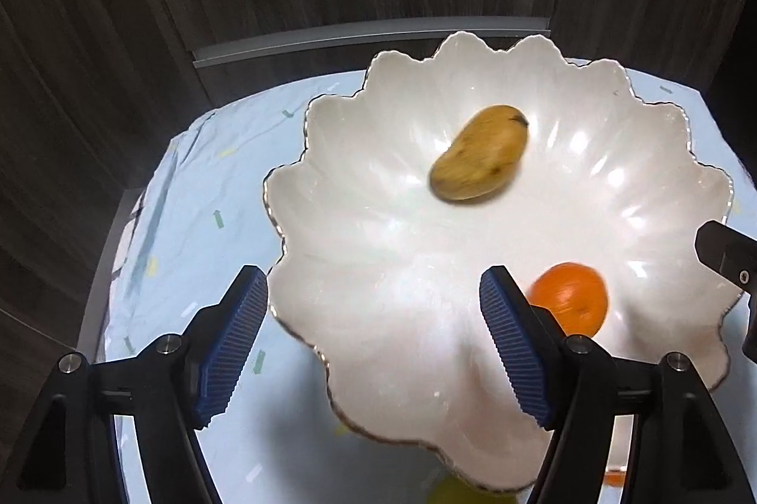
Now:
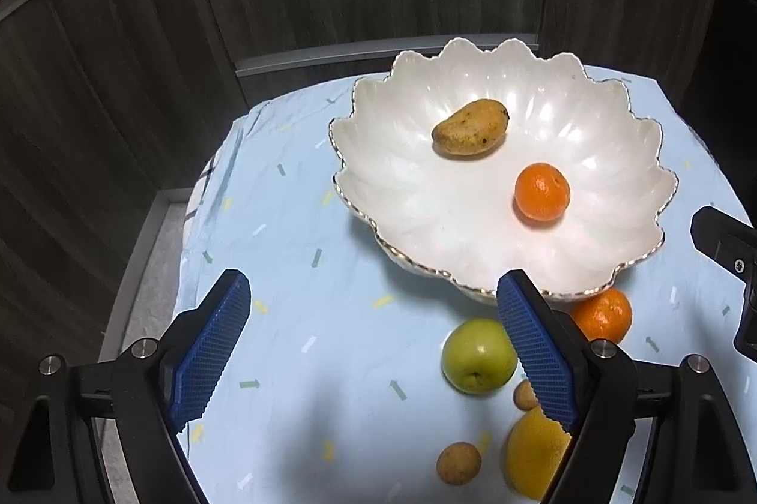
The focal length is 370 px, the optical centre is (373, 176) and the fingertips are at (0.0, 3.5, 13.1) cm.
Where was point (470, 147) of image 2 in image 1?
[473, 186]
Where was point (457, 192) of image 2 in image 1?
[456, 260]
